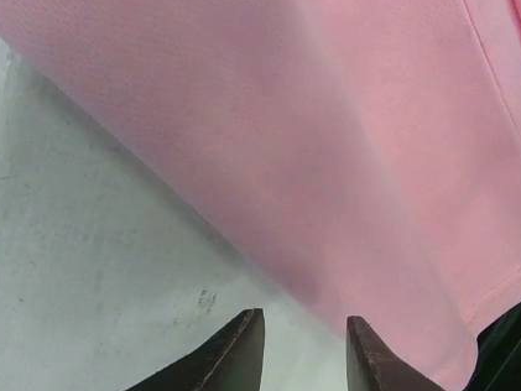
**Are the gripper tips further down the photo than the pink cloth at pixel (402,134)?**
Yes.

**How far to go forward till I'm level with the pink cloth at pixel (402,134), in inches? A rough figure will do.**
Around 2in to go.

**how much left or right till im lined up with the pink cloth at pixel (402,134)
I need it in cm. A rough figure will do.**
Close to 3cm right.

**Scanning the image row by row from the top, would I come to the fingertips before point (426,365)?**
Yes.

